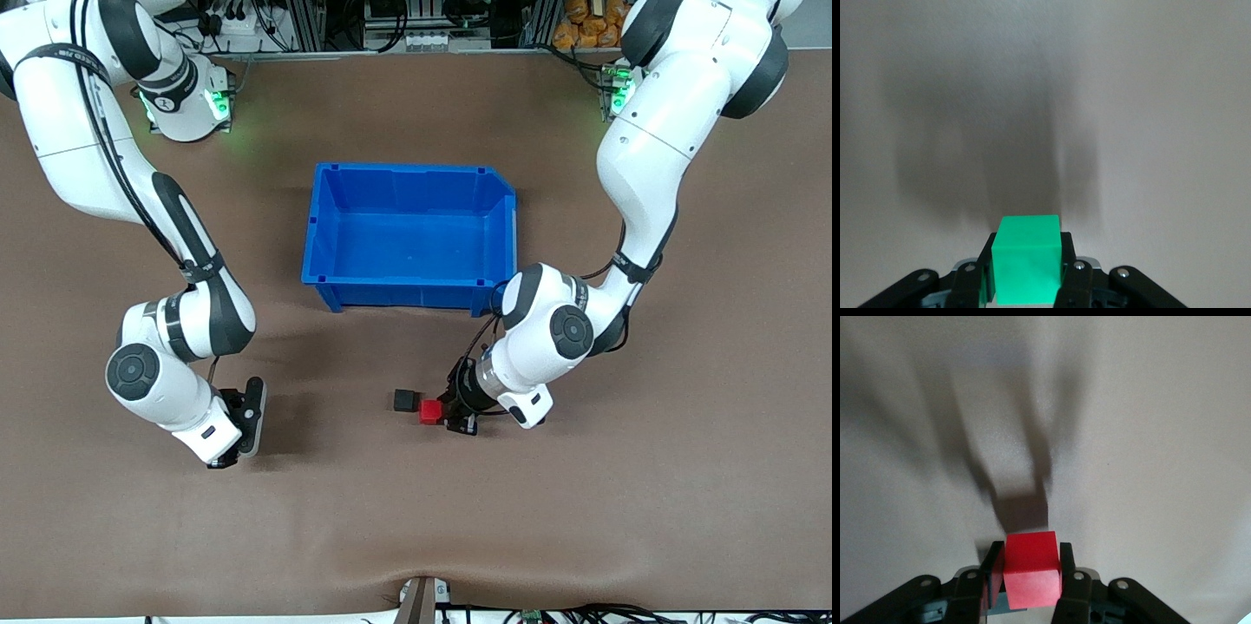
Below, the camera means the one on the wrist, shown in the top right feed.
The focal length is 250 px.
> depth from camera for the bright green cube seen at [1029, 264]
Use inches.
4.6in
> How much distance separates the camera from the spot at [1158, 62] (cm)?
17.9cm
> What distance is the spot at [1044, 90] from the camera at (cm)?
17.1cm
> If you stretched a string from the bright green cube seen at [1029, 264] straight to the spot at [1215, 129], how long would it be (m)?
0.167m
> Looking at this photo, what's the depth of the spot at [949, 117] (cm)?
16.6cm
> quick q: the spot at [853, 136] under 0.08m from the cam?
nope
